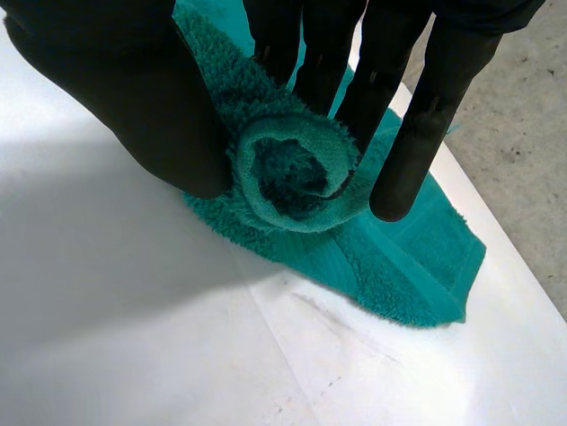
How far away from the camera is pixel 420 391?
20.0 cm

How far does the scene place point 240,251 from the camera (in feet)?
0.54

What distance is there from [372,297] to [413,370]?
0.05 metres

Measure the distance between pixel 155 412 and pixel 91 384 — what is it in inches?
0.83

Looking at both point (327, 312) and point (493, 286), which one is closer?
point (327, 312)

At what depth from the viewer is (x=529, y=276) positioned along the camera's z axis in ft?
1.74

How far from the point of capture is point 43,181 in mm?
121

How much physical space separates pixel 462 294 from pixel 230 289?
22.8 centimetres

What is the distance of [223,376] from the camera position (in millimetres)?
128

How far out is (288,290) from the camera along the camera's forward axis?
0.560ft

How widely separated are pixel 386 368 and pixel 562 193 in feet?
1.65

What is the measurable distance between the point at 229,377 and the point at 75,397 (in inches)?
1.98

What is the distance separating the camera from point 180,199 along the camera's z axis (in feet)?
0.51

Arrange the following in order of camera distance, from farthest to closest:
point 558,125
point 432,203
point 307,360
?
point 558,125 > point 432,203 > point 307,360

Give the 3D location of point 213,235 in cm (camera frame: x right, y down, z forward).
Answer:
(-3.1, 1.0, 15.7)

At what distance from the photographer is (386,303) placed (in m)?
0.21

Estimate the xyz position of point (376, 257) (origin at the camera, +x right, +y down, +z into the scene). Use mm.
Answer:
(58, 28, 222)

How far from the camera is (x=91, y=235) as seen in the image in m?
0.12

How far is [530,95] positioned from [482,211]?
18.5 cm

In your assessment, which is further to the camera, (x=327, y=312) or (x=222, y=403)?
(x=327, y=312)

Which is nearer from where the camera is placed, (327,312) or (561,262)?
(327,312)

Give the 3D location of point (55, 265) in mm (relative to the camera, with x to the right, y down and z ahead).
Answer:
(-72, 17, 110)

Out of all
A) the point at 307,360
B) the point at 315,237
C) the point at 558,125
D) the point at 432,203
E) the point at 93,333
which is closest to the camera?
the point at 93,333
